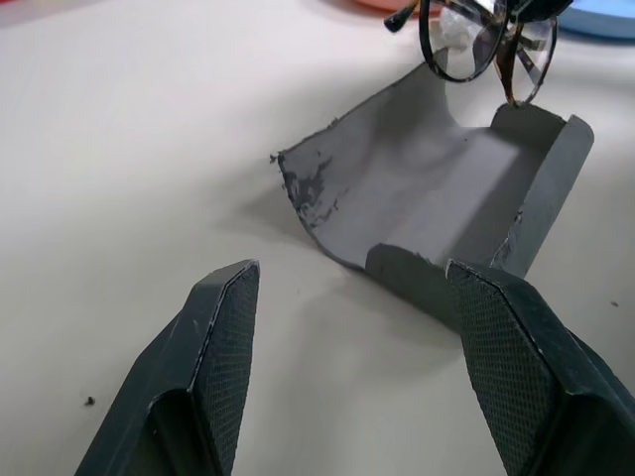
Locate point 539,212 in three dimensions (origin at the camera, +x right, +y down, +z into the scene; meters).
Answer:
(0.098, -0.012, 0.170)

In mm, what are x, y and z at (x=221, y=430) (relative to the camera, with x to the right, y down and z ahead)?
(-17, 34, 68)

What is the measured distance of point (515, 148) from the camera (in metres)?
0.247

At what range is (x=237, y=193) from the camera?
21.1 cm

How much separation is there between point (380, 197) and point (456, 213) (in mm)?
41

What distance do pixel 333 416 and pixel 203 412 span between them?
3.18 inches

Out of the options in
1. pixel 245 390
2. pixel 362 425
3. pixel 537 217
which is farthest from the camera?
pixel 537 217

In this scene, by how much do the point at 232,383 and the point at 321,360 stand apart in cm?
7.7

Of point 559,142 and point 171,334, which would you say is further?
point 559,142

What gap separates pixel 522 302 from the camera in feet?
0.237

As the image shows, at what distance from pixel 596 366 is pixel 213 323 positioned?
63mm

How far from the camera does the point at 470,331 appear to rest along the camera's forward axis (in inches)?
3.54

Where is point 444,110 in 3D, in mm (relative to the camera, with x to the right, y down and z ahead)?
(86, -87, 262)

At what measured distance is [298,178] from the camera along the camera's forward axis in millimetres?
177

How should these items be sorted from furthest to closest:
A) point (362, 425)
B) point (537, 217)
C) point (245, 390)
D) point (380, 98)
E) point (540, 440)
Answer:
point (380, 98), point (537, 217), point (362, 425), point (245, 390), point (540, 440)

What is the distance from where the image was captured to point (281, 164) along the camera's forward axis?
16.8cm

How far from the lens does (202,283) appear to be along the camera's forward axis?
0.267ft

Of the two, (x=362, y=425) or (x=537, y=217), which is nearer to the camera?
(x=362, y=425)

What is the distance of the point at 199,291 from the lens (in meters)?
0.078

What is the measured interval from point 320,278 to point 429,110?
0.139 metres

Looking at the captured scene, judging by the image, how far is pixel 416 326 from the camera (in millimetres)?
158

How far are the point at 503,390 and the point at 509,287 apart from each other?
0.020 m
